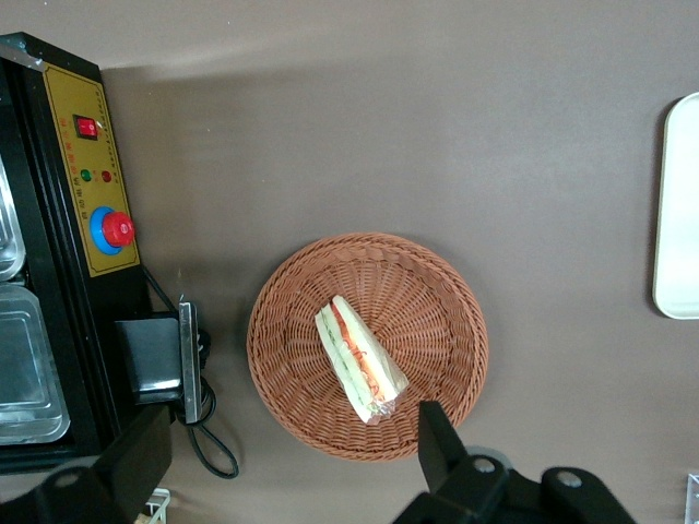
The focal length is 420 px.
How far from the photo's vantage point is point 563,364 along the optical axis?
0.549 metres

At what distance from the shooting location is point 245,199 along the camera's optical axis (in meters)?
0.549

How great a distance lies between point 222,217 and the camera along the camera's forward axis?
0.556m

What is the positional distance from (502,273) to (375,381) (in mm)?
217

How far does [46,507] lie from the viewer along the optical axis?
0.092 meters

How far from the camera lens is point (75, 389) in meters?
0.456

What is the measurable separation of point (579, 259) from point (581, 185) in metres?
0.091

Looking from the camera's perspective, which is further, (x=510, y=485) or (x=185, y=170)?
(x=185, y=170)

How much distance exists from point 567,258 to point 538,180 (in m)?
0.103

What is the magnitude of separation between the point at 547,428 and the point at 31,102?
2.300ft

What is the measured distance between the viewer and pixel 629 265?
0.521 metres

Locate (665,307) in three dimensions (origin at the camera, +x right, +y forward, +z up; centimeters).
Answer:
(38.7, 52.0, -4.9)

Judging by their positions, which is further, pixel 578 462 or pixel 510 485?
pixel 578 462

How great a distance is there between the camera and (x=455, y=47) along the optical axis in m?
0.496

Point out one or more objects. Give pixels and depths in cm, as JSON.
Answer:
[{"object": "basket", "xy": [438, 296], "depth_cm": 53.3}]

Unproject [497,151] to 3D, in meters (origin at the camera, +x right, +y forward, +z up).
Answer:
(0.175, 0.511, 0.141)

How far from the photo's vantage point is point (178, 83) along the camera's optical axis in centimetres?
53.3
